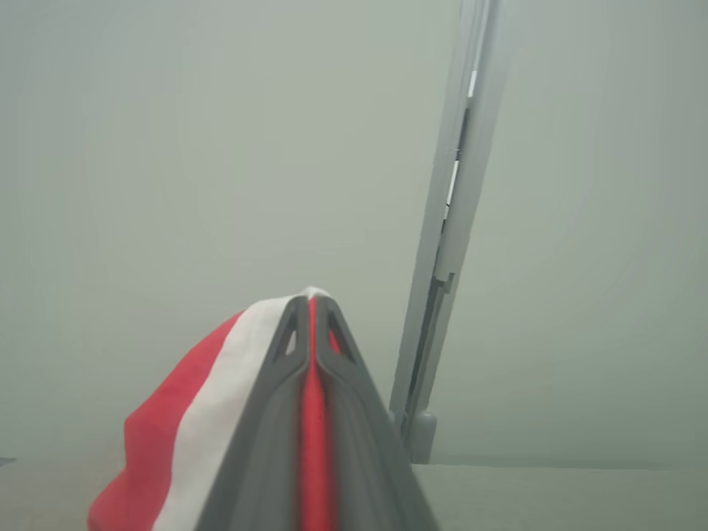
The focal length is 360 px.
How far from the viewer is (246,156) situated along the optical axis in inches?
18.98

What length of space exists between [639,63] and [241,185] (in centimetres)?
56.5

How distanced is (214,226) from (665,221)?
0.673 meters

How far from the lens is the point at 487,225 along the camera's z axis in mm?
562

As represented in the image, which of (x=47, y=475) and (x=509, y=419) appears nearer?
(x=47, y=475)

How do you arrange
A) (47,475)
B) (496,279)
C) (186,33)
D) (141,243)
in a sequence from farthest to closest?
1. (496,279)
2. (141,243)
3. (186,33)
4. (47,475)

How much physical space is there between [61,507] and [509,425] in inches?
26.05

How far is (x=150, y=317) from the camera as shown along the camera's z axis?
539 millimetres

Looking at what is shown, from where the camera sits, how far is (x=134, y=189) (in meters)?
0.475

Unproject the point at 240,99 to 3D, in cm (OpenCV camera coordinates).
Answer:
(-14.6, -21.6, 45.7)

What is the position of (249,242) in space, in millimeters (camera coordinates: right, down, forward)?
(-151, -33, 521)

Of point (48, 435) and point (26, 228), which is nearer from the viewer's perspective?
point (26, 228)

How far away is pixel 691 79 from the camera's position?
1.712 ft

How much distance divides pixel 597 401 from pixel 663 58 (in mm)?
546

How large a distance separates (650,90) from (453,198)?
303 millimetres

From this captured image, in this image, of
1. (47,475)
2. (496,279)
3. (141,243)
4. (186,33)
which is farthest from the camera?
(496,279)

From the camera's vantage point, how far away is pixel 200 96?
1.470ft

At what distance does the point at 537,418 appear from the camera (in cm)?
68.0

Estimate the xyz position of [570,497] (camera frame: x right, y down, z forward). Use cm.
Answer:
(20.5, 22.1, 36.6)

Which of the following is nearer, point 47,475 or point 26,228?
point 47,475

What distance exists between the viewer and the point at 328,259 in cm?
54.4

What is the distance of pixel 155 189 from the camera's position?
1.572 ft

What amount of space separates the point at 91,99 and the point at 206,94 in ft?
0.493
